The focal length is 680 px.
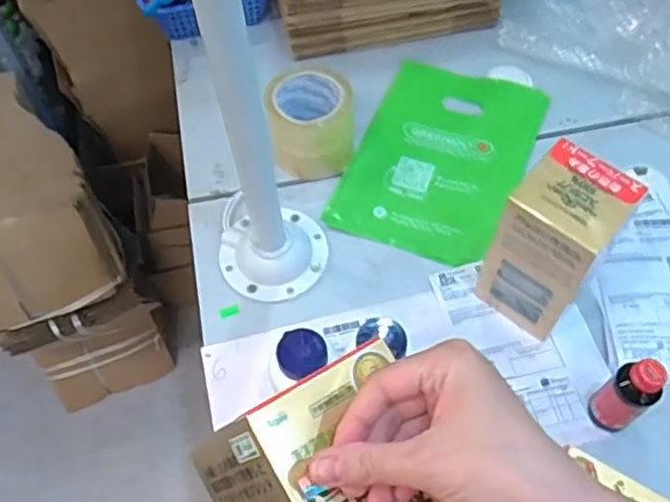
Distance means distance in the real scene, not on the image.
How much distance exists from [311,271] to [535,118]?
37.4 cm

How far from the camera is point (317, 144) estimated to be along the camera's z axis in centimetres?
83.1

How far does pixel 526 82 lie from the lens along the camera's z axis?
0.928m

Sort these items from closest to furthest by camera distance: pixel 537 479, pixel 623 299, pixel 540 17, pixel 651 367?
1. pixel 537 479
2. pixel 651 367
3. pixel 623 299
4. pixel 540 17

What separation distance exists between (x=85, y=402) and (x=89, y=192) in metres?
0.552

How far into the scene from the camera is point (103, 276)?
1.194 m

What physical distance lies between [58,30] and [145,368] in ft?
2.306

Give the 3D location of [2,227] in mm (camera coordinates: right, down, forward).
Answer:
(-521, -37, 1068)

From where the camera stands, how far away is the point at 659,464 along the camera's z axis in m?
0.663

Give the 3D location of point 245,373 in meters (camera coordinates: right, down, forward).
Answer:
(-0.095, 0.131, 0.726)

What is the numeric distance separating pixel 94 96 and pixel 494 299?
0.928 meters

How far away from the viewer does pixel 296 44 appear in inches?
37.63

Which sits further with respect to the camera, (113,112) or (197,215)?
(113,112)

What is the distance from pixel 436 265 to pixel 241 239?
23.0cm

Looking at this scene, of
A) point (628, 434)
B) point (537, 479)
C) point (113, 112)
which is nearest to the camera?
point (537, 479)

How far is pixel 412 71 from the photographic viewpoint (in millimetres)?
958

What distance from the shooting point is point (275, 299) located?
770 mm

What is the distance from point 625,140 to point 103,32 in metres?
0.942

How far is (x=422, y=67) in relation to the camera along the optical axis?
0.960 metres

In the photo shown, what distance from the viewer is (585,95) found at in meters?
0.909

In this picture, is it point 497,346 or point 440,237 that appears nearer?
point 497,346

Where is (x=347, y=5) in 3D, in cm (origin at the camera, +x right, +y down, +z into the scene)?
(1.7, -33.4, 92.5)
